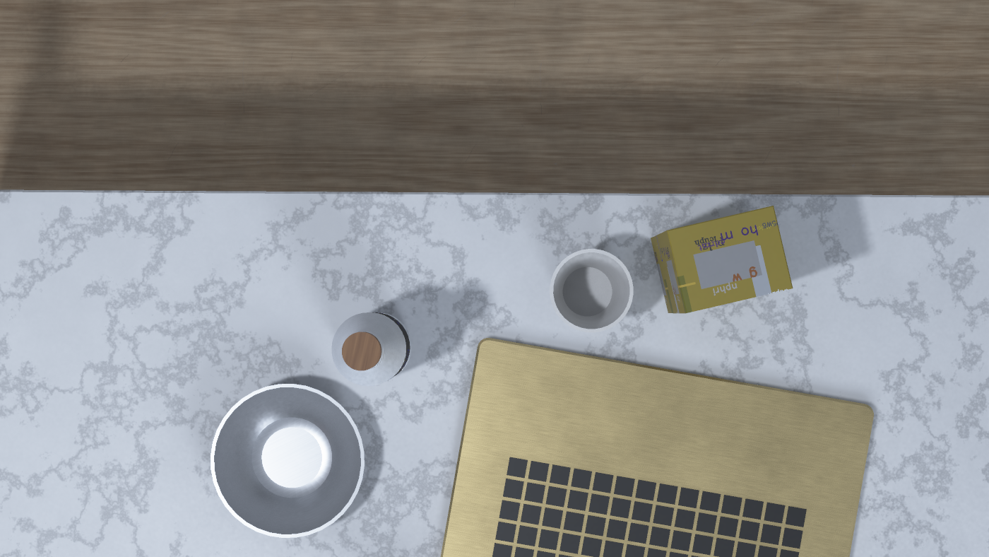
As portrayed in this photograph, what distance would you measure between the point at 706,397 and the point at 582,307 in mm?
134

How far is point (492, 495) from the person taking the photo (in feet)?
6.07

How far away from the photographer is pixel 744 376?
1.86 m

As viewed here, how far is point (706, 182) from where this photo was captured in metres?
2.70

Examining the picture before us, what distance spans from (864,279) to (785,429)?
0.491 feet

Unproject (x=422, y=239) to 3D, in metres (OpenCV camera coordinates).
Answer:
(-0.063, -0.034, 1.865)

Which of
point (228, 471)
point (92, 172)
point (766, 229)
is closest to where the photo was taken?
point (766, 229)

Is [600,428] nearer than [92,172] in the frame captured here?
Yes

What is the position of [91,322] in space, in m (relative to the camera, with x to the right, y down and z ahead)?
(-0.355, 0.039, 1.864)

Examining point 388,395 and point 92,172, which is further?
point 92,172

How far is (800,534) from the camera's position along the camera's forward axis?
1848 millimetres

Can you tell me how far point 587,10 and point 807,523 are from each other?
1.03 meters

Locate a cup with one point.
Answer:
(591, 290)

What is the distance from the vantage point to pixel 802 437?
6.071ft

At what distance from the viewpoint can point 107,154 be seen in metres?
2.70

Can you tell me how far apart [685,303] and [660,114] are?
1039mm

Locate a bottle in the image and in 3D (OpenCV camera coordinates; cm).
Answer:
[371, 348], at (-9.5, 5.4, 163.3)

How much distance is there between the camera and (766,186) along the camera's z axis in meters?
2.70

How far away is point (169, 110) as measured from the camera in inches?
106.26
